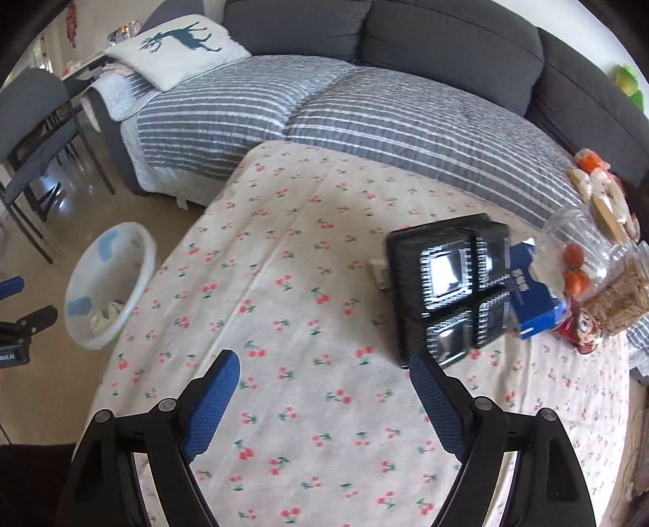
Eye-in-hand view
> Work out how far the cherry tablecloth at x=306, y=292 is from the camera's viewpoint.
roughly 234 mm
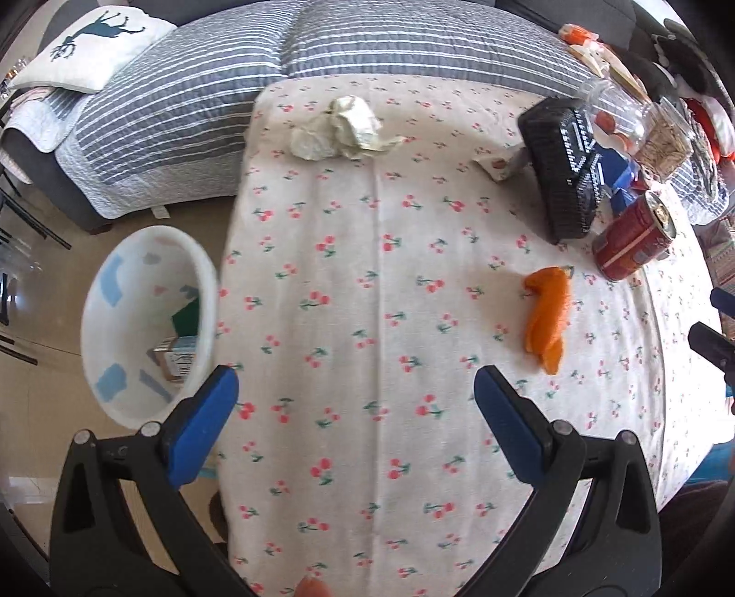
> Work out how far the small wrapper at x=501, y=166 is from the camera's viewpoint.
roughly 214 mm
